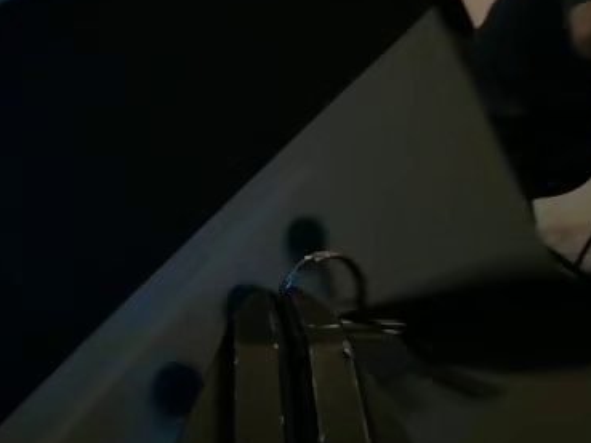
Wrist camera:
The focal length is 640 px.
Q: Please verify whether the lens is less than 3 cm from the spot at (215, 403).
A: no
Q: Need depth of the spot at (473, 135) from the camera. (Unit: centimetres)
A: 35.6
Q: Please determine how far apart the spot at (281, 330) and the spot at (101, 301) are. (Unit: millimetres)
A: 132
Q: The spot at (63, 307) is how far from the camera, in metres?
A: 0.201
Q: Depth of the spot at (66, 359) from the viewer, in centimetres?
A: 19.9
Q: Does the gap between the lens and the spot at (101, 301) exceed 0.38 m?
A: no
